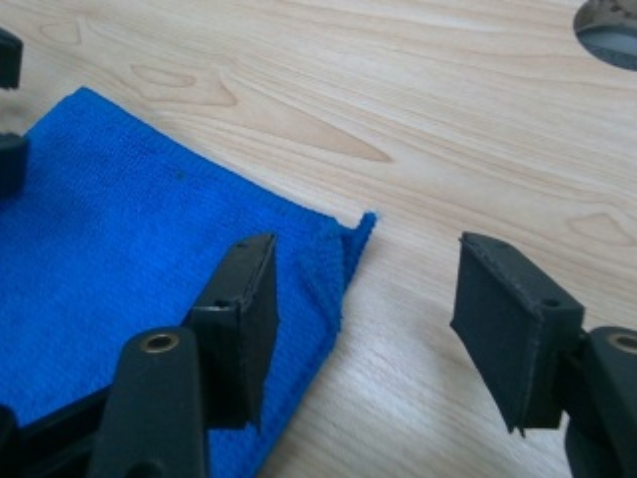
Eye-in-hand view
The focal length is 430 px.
### Camera distance of the spot at pixel [134, 90]? Tell me briefly.
The spot at pixel [134, 90] is at a depth of 19.7 cm.

### What's the distance to the spot at pixel [588, 303] from the camera position? Tell me briefly.
From the lens, the spot at pixel [588, 303] is about 12.7 cm away.

### How far does the spot at pixel [221, 347] lie from the point of view of this shot? Tell me briefly.
The spot at pixel [221, 347] lies at roughly 7.0 cm from the camera.

### how far away is the spot at pixel [480, 297] from the camera in this shot
Tell me briefly.
The distance from the camera to the spot at pixel [480, 297] is 8.7 cm.

### If I'm looking through this camera, how far away is the spot at pixel [430, 319]? Tell me briefly.
The camera sees the spot at pixel [430, 319] at a depth of 13.2 cm.

